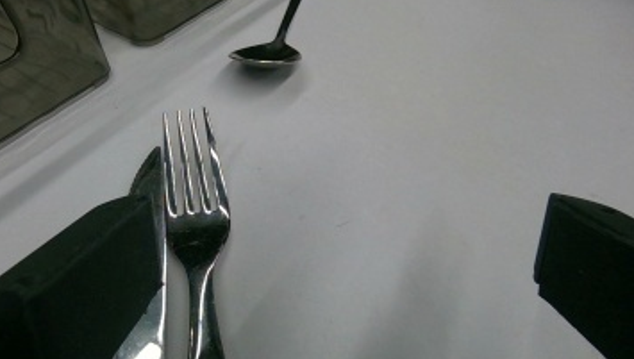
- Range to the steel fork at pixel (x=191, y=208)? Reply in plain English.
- In this image, the depth of the steel fork at pixel (x=191, y=208) is roughly 5.9 in.
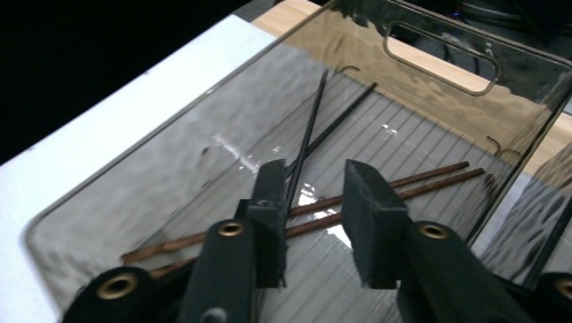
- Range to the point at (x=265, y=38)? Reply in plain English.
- In this image, the depth of the point at (x=265, y=38) is roughly 12.4 in.
